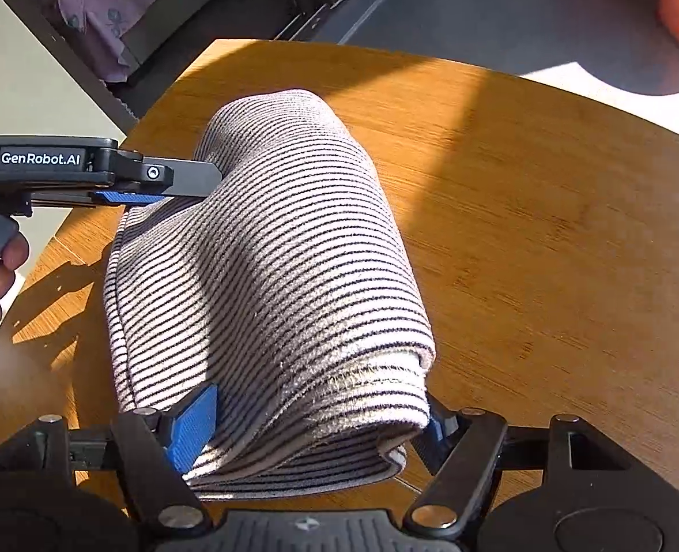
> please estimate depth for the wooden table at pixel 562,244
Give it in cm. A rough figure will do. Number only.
21
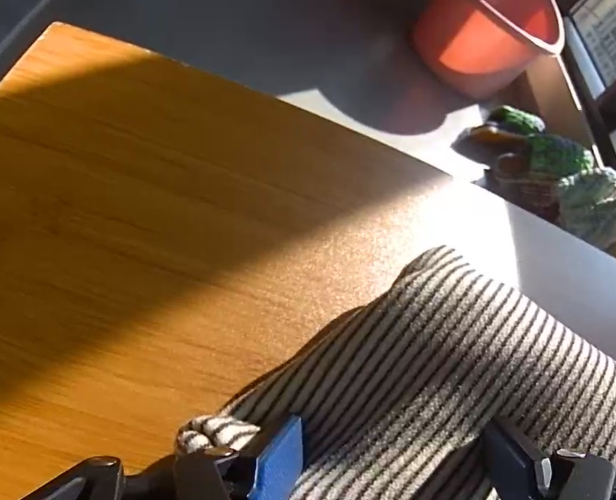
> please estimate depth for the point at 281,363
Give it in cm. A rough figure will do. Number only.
20
